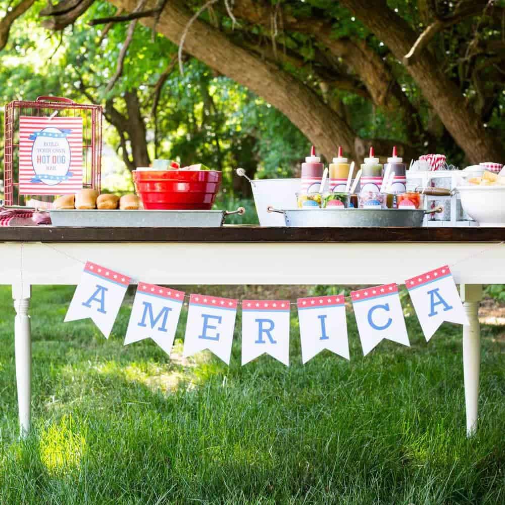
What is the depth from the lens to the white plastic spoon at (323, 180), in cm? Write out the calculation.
Edges: (327, 167), (320, 193)
Real span parallel to the image plane ≈ 8.6 cm
Span in the image = √((327 − 320)² + (193 − 167)²) = 27 px
Focal length ≈ 1400 px
Depth = focal length × real span / span in the image = 1400 × 8.6 / 27 = 445.9 cm
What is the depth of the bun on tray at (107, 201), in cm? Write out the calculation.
Edges: (96, 201), (119, 201)
Real span parallel to the image plane ≈ 7.0 cm
Span in the image = 119 − 96 = 23 px
Depth = focal length × real span / span in the image = 1400 × 7.0 / 23 = 426.1 cm
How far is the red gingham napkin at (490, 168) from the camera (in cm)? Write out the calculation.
Edges: (479, 164), (501, 168)
Real span parallel to the image plane ≈ 8.0 cm
Span in the image = √((501 − 479)² + (168 − 164)²) = 22 px
Depth = focal length × real span / span in the image = 1400 × 8.0 / 22 = 509.1 cm
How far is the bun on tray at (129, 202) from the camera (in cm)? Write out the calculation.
Edges: (119, 202), (139, 202)
Real span parallel to the image plane ≈ 6.3 cm
Span in the image = 139 − 119 = 20 px
Depth = focal length × real span / span in the image = 1400 × 6.3 / 20 = 441.0 cm
